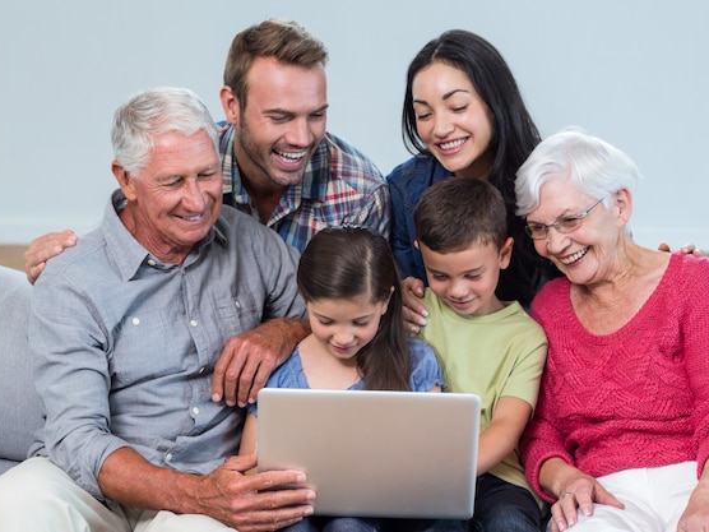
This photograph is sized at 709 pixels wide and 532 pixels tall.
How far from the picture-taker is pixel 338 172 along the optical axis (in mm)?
2858

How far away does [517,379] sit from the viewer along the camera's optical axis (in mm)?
2337

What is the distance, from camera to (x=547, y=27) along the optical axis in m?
5.01

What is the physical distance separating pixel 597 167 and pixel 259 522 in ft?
3.10

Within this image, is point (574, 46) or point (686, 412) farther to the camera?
point (574, 46)

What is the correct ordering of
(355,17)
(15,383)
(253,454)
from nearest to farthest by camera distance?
(253,454) → (15,383) → (355,17)

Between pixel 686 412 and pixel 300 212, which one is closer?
pixel 686 412

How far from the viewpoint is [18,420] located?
8.22ft

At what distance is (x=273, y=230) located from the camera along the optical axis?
8.80 ft

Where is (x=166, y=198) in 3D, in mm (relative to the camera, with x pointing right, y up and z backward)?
(-368, 132, -2253)

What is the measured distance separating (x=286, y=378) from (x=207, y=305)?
23 cm

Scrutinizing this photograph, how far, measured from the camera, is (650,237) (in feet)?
17.1

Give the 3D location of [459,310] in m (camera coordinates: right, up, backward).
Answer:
(0.22, -0.09, -2.40)

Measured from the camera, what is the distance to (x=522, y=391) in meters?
2.32

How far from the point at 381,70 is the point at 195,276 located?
278 centimetres

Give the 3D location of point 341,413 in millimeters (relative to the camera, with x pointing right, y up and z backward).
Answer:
(-23, -253, -1962)

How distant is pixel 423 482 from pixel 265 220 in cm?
103

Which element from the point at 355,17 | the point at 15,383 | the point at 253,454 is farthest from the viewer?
the point at 355,17

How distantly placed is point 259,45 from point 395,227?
0.55m

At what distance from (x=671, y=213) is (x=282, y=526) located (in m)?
3.58

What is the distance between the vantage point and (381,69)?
4988 mm

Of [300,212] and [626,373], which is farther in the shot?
[300,212]

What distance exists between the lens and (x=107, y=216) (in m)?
2.35
